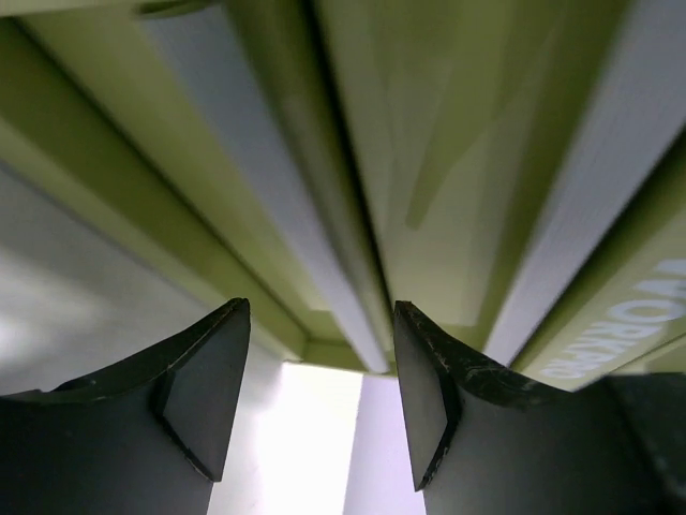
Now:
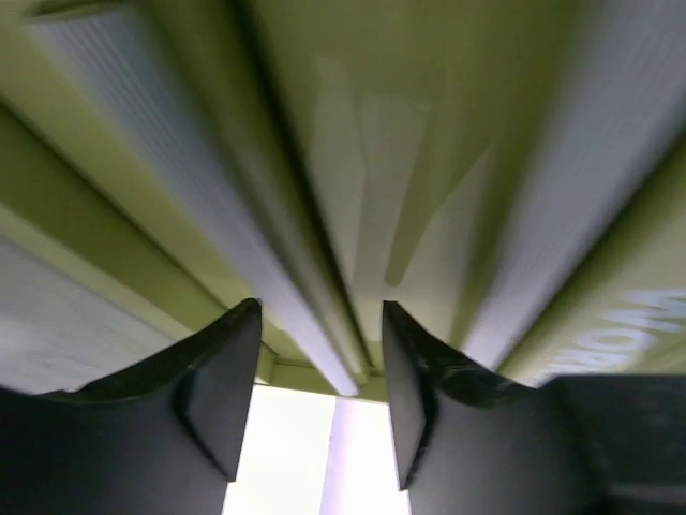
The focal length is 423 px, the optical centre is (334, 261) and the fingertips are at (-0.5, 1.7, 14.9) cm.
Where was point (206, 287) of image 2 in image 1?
[252, 264]
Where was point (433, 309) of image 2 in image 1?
[467, 284]
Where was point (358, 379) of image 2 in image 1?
[389, 356]
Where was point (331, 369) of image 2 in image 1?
[365, 345]
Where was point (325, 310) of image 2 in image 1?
[363, 287]
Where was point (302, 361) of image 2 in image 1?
[337, 337]
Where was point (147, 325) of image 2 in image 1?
[191, 298]
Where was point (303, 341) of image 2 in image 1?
[340, 314]
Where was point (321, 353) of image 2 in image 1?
[356, 329]
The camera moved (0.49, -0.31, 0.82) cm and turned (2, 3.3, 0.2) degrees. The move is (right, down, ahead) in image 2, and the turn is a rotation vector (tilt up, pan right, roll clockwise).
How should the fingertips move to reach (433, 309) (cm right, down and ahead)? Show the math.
Same point in image 1: (467, 284)
Lens distortion: small
With the camera's turn undone = (467, 284) rotated by (-2, -3.3, -0.2) degrees = (441, 298)
Shift in y = 298 - 309 = -11 px
Pixels from centre = 298 - 261 = 37 px
Depth = (focal length * move down - pixels from centre * move ahead) / shift = (423 * (-0.31) - 37 * 0.82) / (-11) = (-131.13 - 30.34) / (-11) = -161.47 / (-11) = 14.7 cm
Right of the camera = (x - centre x) * depth / focal length = (433 - 334) * 14.7 / 423 = 3.4 cm
Down from the camera = (y - centre y) * depth / focal length = (309 - 261) * 14.7 / 423 = 1.7 cm
From the fingertips = (right, down, depth) - fingertips = (3.4, 1.7, 14.7) - (-0.5, 1.7, 14.9) = (3.9, 0.0, -0.2) cm
If I closed now, would that point be between the fingertips? maybe
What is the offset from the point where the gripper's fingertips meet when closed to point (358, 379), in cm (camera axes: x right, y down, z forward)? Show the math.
Same point in image 1: (389, 356)
Lens distortion: small
With the camera's turn undone = (389, 356) rotated by (-2, -3.3, -0.2) degrees = (365, 371)
Shift in y = 371 - 379 = -8 px, too small to triangulate
Estimated depth ~ 24.1 cm
Right of the camera = (x - centre x) * depth / focal length = (358 - 334) * 24.1 / 423 = 1.4 cm
Down from the camera = (y - centre y) * depth / focal length = (379 - 261) * 24.1 / 423 = 6.7 cm
From the fingertips = (right, down, depth) - fingertips = (1.4, 6.7, 24.1) - (-0.5, 1.7, 14.9) = (1.9, 5.0, 9.2) cm
If I closed now, would that point be between the fingertips? no
